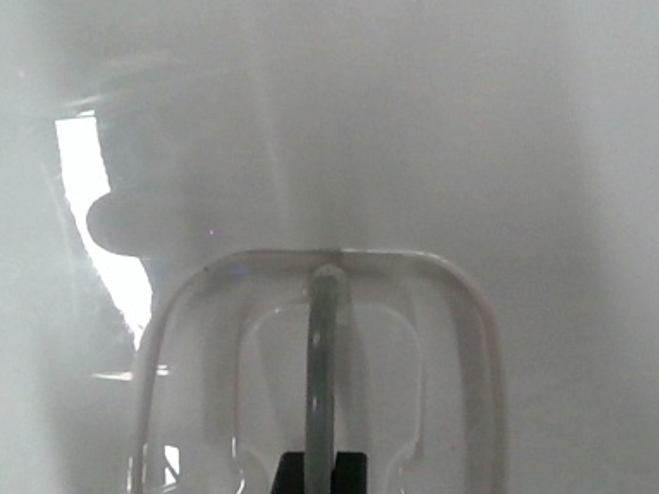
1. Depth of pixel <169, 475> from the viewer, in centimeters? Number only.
17.9
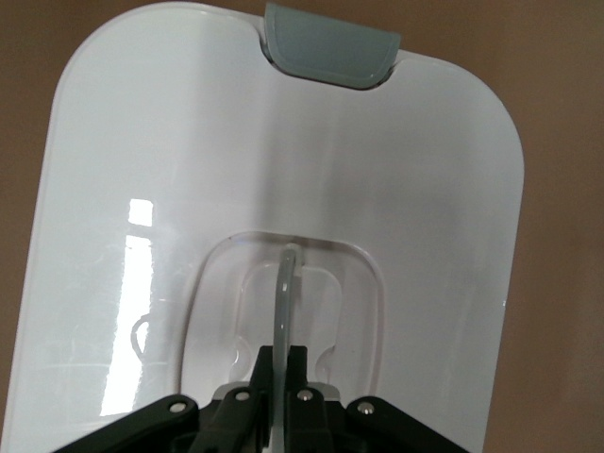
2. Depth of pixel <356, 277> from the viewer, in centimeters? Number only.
19.5
